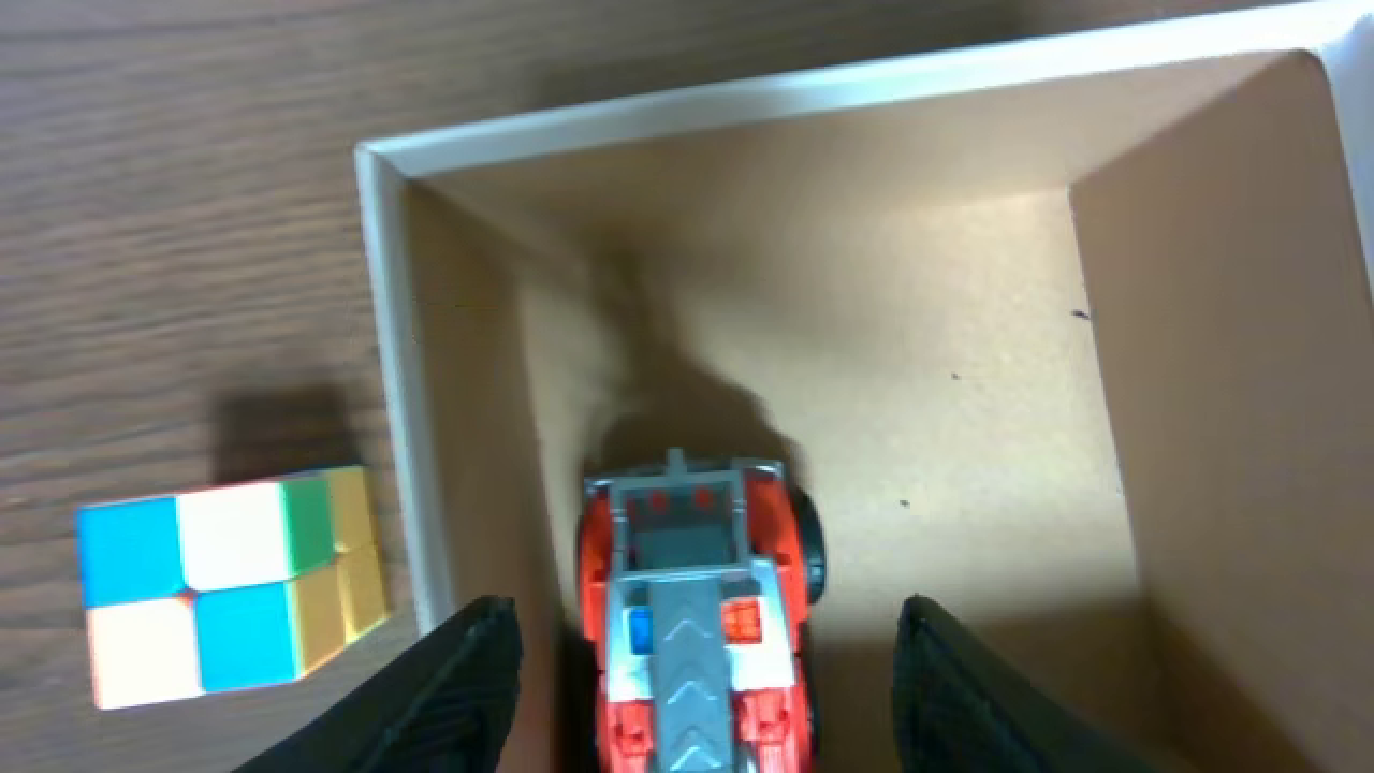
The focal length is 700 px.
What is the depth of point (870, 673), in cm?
21.6
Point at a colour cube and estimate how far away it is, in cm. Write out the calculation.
Pixel: (230, 572)
Endpoints: (216, 488), (246, 688)
Span in the image = sqrt((246 - 216)**2 + (688 - 488)**2) = 202 px
Physical span ~ 4.9 cm
Distance = focal length * physical span / span in the image = 700 * 4.9 / 202 = 17.0 cm
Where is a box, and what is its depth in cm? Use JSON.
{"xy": [967, 278], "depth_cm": 22.2}
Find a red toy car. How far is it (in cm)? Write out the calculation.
Pixel: (703, 548)
Endpoints: (582, 610), (808, 610)
Span in the image = 808 - 582 = 226 px
Physical span ~ 5.4 cm
Distance = focal length * physical span / span in the image = 700 * 5.4 / 226 = 16.7 cm
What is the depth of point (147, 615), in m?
0.168
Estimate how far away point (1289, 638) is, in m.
0.157
